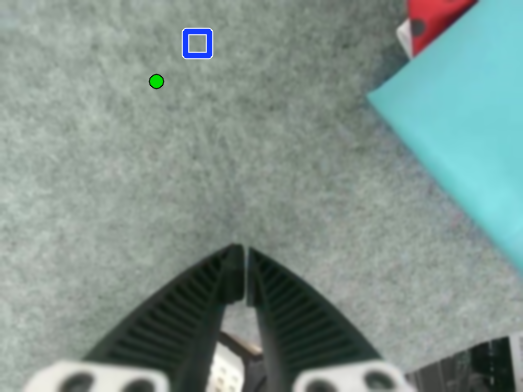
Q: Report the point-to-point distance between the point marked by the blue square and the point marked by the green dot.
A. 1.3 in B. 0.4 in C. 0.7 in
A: A.
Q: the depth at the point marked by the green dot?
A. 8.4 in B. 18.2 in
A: A.
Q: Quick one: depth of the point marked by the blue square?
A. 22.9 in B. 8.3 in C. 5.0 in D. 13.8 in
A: B.
